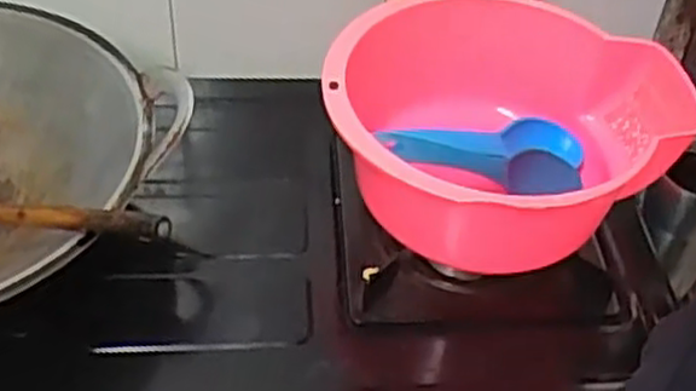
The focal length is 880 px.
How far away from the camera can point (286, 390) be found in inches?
23.83

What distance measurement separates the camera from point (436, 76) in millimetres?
732

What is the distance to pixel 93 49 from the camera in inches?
27.04

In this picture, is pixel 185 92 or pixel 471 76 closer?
pixel 185 92

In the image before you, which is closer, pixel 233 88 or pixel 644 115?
pixel 644 115

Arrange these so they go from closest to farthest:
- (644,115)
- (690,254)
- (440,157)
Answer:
(440,157)
(644,115)
(690,254)

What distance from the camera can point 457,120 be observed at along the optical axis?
0.770 meters

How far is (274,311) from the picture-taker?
0.651 meters

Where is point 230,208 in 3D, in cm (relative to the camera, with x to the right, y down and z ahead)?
(-9.7, 1.1, 73.8)

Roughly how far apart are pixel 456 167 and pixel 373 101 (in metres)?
0.151

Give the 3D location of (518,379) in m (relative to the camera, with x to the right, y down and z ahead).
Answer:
(0.122, 0.131, 0.631)

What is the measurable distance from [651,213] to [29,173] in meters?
0.522

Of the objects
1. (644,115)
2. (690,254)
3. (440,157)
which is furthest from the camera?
(690,254)

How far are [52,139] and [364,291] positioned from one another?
0.874ft

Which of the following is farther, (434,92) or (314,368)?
(434,92)

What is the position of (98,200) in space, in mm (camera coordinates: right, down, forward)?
(-176, 3, 634)

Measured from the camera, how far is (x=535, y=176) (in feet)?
2.185

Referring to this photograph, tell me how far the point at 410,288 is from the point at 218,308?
5.61 inches

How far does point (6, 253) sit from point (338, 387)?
0.804ft

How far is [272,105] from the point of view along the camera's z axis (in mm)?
812

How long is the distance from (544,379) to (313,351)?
16.6 cm

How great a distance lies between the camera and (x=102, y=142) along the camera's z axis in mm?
631

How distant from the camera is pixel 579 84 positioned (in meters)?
0.725
